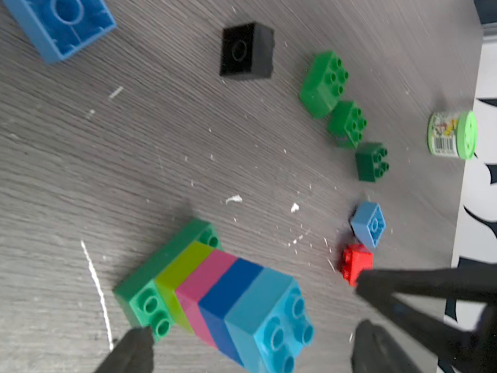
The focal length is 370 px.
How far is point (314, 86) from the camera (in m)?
0.315
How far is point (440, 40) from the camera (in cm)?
59.9
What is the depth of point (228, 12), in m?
0.259
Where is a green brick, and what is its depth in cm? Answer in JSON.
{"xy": [326, 78], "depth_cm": 31.9}
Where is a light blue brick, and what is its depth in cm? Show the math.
Location: (267, 322)
Edges: (239, 299), (301, 349)
Size in pixels = sqrt((301 - 239)^2 + (349 - 299)^2) = 80 px
Real size ≈ 3.5 cm
Distance from the camera = focal length * real size / size in pixels = 370 * 3.5 / 80 = 16.2 cm
